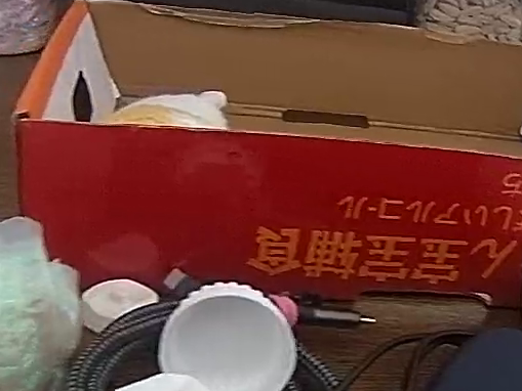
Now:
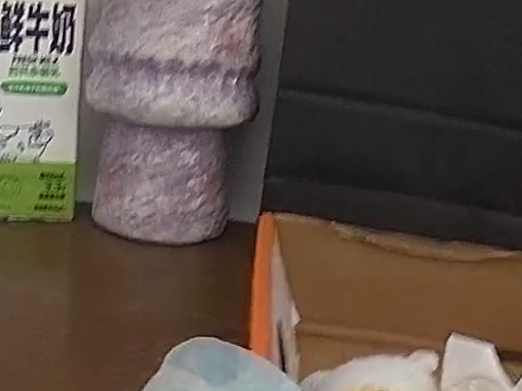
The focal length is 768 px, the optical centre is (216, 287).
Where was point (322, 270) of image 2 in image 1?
[133, 43]
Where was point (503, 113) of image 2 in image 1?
out of view
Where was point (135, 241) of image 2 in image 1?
out of view
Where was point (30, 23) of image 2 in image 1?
out of view
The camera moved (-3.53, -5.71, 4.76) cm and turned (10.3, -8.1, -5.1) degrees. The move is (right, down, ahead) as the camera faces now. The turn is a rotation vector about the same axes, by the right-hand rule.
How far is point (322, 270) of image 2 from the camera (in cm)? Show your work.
Same point in image 1: (133, 43)
Lens distortion: too large to triangulate
Depth by eye ≈ 44.0 cm
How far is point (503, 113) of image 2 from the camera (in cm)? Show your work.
Same point in image 1: out of view, so can't triangulate
Depth by eye ≈ 51.8 cm
